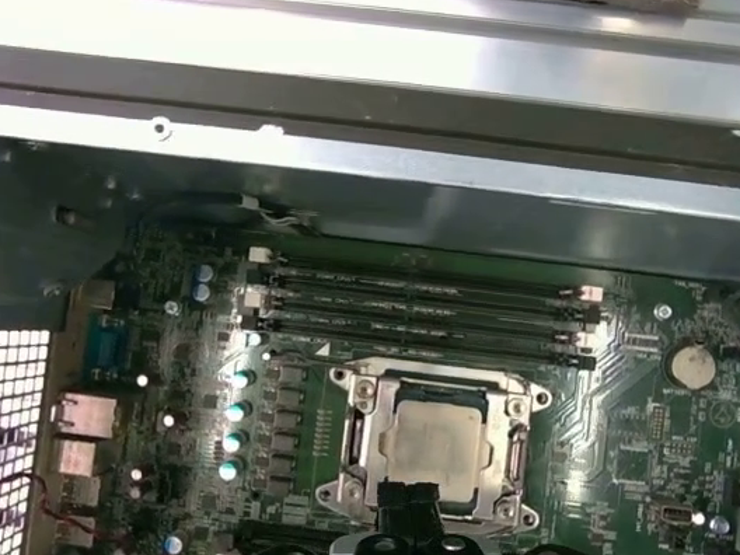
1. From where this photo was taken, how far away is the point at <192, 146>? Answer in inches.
Approximately 4.5 in.
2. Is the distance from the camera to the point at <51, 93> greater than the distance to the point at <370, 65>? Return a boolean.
False
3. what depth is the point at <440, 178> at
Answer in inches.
Approximately 4.4 in.
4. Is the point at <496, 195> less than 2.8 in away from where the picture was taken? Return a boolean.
False
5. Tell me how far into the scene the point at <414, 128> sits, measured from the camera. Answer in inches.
Approximately 4.4 in.
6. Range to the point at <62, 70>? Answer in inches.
Approximately 4.5 in.
